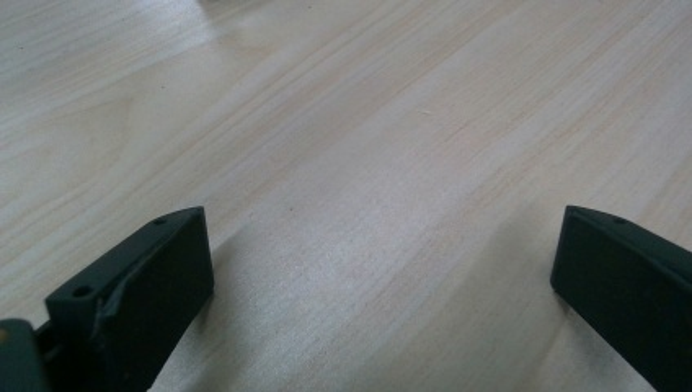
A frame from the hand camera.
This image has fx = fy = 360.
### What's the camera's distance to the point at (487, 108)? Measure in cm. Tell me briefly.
About 12.6 centimetres.

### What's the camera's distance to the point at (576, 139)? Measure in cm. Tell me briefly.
About 12.0 centimetres.

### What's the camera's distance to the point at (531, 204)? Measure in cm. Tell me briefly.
About 10.9 centimetres.

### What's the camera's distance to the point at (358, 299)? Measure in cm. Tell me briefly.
About 9.7 centimetres.

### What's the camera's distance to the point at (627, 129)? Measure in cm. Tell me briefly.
About 12.2 centimetres.

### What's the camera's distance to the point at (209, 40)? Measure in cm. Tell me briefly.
About 14.2 centimetres.

